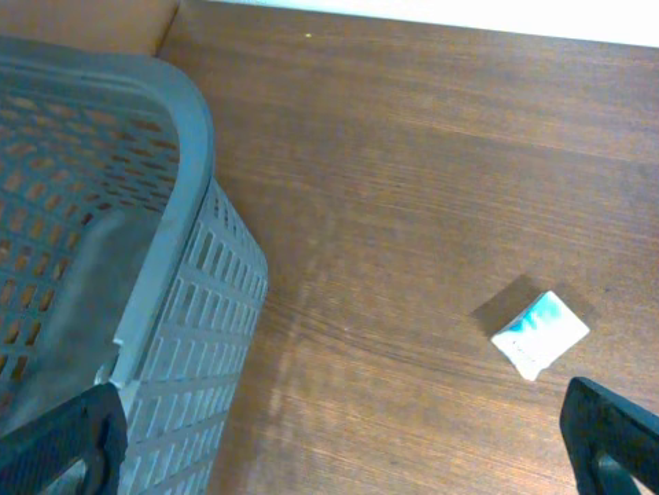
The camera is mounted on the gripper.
How far does the camera sit from the spot at pixel column 258, row 183 (inches)?
It's roughly 21.6 inches from the lens.

What's the depth to the spot at pixel column 486, row 134 (inches)?
Its depth is about 20.2 inches.

Looking at this photo, is the spot at pixel column 276, row 110 or the spot at pixel column 537, row 414 farther from where the picture was taken?
The spot at pixel column 276, row 110 is further.

